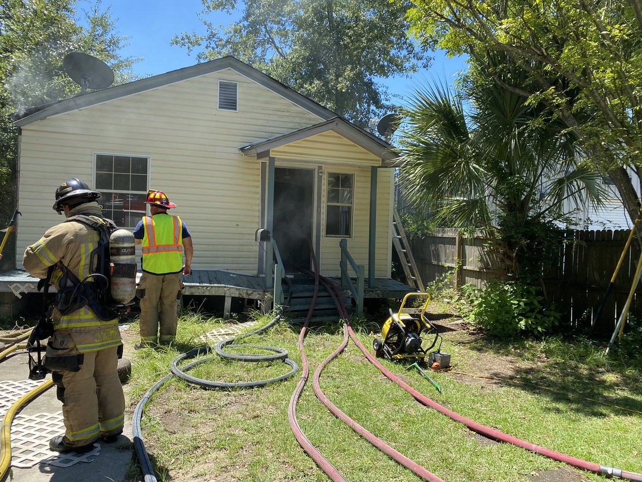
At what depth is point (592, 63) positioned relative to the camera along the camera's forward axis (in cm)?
546

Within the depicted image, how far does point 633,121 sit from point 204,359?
6284 millimetres

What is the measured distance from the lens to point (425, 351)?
600cm

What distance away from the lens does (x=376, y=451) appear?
11.3 ft

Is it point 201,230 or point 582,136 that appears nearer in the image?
point 582,136

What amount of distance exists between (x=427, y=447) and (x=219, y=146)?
24.3ft

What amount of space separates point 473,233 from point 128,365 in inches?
225

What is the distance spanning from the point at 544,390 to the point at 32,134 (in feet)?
30.2

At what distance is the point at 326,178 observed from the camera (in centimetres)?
993

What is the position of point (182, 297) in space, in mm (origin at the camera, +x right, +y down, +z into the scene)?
(-2566, 1047, 8703)

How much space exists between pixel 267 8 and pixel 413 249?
17.4 meters

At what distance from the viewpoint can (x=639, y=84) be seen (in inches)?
221

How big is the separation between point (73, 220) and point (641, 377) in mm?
6305

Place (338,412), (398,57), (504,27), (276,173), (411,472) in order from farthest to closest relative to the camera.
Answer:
(398,57) → (276,173) → (504,27) → (338,412) → (411,472)

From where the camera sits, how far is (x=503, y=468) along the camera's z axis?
3.29 metres

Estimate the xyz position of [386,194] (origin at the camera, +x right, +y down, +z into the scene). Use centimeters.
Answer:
(143, -103, 1030)

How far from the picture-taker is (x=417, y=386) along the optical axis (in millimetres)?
4969

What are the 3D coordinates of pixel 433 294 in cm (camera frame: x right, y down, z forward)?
(267, 126, 1113)

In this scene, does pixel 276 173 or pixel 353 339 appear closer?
pixel 353 339

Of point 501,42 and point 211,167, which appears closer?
point 501,42

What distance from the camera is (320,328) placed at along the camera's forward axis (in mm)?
7531

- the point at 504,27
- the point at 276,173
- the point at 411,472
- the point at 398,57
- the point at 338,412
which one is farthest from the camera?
the point at 398,57

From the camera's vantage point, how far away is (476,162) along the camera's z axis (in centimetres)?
738
